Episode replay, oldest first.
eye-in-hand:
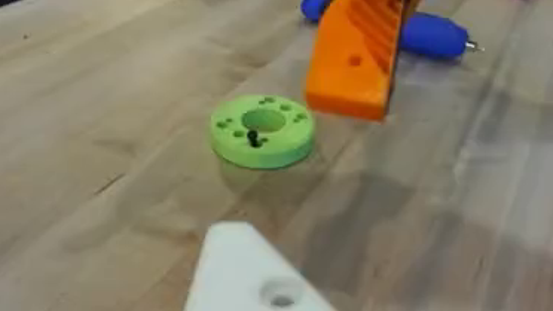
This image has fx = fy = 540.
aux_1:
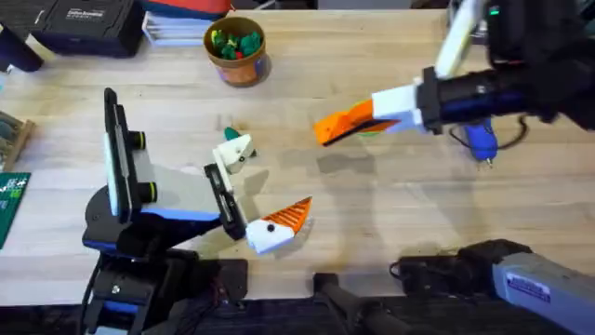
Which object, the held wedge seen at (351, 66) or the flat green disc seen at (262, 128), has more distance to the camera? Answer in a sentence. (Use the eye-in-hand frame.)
The flat green disc is further away.
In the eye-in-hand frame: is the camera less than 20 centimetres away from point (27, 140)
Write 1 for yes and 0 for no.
0
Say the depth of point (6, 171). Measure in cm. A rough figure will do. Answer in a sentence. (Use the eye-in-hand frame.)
Its depth is about 44 centimetres.
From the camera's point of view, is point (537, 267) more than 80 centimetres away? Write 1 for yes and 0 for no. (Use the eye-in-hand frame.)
0
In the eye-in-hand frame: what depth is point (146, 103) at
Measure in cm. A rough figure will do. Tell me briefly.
52 centimetres, roughly.
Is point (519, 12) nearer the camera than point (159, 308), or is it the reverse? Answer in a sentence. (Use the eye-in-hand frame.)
It's point (159, 308).
